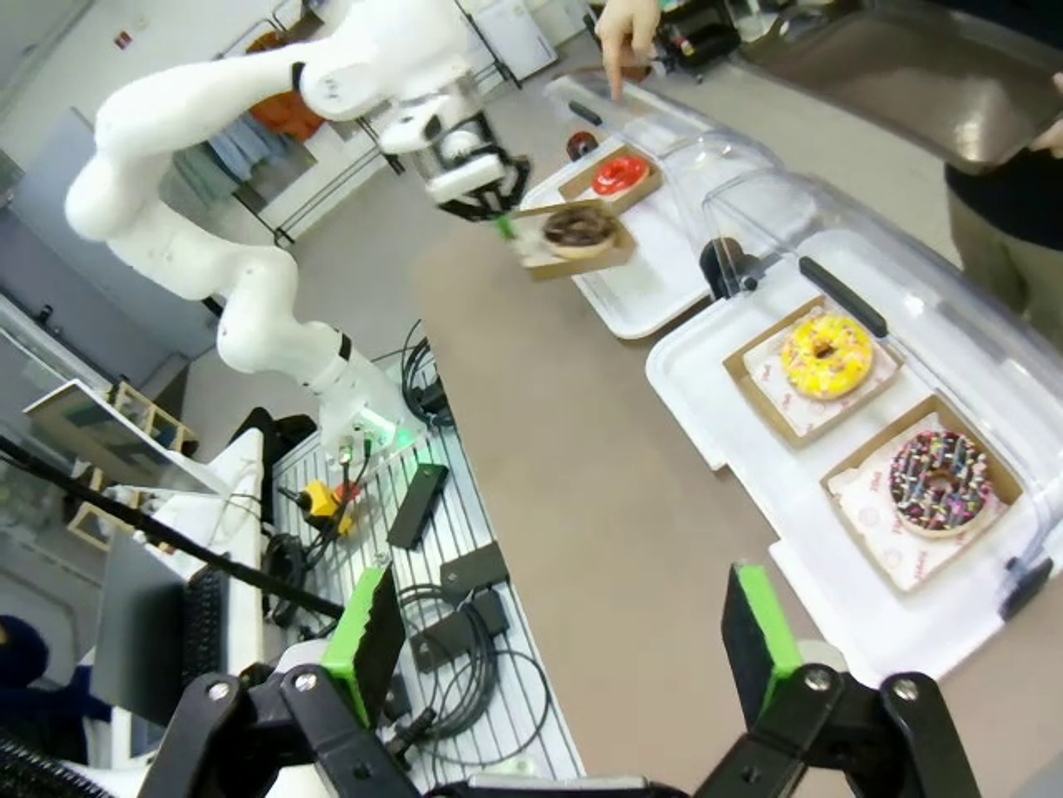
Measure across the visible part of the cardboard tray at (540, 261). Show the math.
Physical size: about 14.2 cm
Opposite edges: (514, 248), (628, 229)
Size in the image = sqrt((628 - 514)^2 + (248 - 229)^2) = 116 px
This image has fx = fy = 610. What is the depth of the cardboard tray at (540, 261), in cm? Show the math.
Distance from the camera = focal length * physical size / size in the image = 610 * 14.2 / 116 = 74.7 cm
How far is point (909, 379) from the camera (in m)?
0.51
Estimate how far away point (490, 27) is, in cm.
321.2
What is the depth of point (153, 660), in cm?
91.4
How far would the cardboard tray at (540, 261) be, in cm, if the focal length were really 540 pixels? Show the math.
Distance from the camera = focal length * physical size / size in the image = 540 * 14.2 / 116 = 66.1 cm
